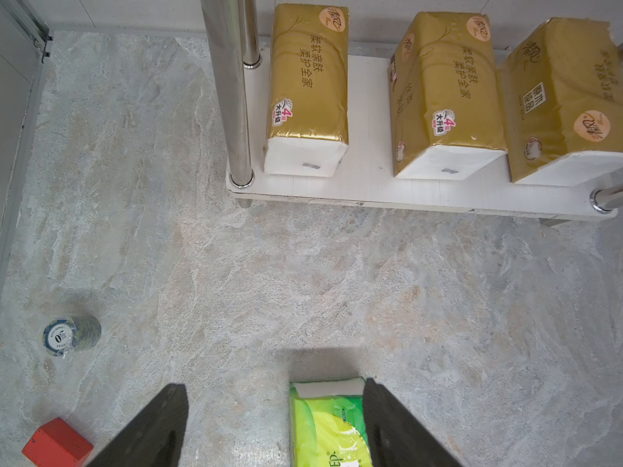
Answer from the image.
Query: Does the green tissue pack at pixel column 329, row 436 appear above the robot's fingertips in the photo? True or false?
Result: false
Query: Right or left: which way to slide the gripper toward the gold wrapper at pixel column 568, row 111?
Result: right
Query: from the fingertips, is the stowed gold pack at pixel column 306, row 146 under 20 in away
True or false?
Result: true
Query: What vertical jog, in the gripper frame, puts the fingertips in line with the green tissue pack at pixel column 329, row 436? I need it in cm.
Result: down 19.4 cm
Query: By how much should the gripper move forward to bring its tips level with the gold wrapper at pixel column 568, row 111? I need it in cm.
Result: 23.0 cm
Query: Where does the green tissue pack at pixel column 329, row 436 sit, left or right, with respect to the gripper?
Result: right
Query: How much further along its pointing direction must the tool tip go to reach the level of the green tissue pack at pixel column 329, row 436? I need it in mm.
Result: 91 mm
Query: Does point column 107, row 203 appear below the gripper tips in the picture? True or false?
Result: false
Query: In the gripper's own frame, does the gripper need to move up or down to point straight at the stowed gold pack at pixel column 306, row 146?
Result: up
